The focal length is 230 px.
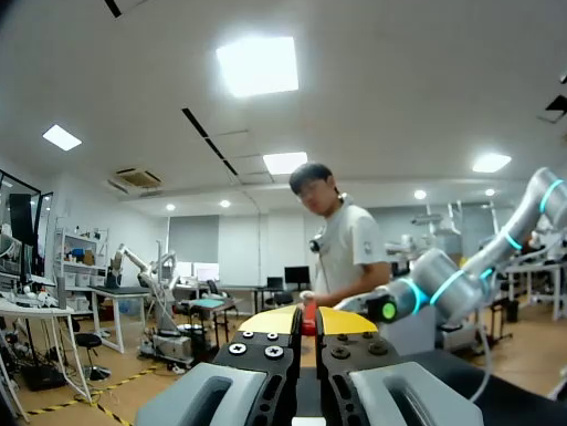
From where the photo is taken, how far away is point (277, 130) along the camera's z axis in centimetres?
252.8

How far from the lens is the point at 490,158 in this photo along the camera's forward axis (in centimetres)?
271.4

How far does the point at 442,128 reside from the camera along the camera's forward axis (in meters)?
2.233

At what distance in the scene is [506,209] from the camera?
4.136 m

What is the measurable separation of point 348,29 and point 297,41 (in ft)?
1.250

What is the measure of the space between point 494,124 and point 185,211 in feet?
19.939

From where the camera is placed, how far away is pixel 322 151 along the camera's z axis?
117.12 inches

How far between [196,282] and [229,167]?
10.440ft

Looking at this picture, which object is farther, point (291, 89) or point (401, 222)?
point (401, 222)

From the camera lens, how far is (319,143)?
279.4 centimetres

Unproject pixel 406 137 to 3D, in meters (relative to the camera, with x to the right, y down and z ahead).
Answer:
(1.514, -0.946, 2.530)

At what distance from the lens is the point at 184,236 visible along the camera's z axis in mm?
5685

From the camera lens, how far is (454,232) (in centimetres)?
194.9

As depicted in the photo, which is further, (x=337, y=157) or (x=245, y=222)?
(x=245, y=222)

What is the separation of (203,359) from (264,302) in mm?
2120

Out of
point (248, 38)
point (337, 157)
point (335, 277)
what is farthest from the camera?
point (337, 157)

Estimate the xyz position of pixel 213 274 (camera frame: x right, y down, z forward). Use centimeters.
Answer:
(-169.3, 147.8, 533.3)

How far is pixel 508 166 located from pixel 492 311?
3.175 m

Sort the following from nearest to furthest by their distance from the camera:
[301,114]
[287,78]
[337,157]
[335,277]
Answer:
[335,277] < [287,78] < [301,114] < [337,157]

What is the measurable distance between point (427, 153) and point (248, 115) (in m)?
2.522

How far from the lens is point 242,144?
9.200 ft

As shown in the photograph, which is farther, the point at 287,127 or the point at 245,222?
the point at 245,222

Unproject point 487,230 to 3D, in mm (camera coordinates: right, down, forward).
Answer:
(4969, 484, 4116)
